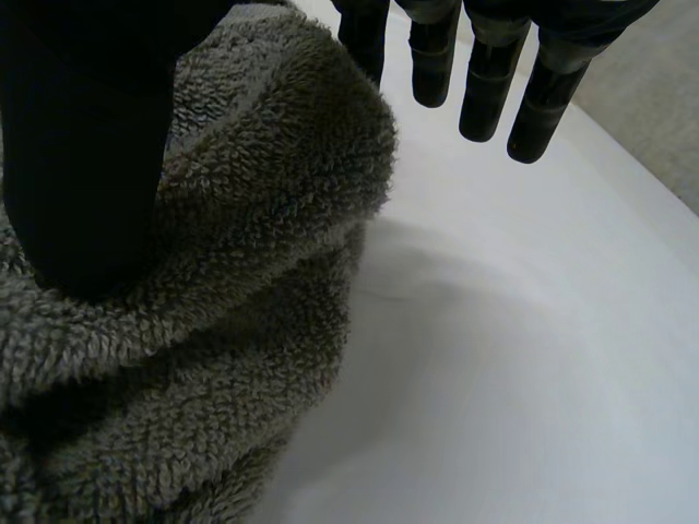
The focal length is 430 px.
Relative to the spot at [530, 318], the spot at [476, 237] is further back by 37mm.
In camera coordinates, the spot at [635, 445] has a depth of 186mm.
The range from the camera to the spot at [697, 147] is 545mm.
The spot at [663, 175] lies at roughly 577mm from the camera.
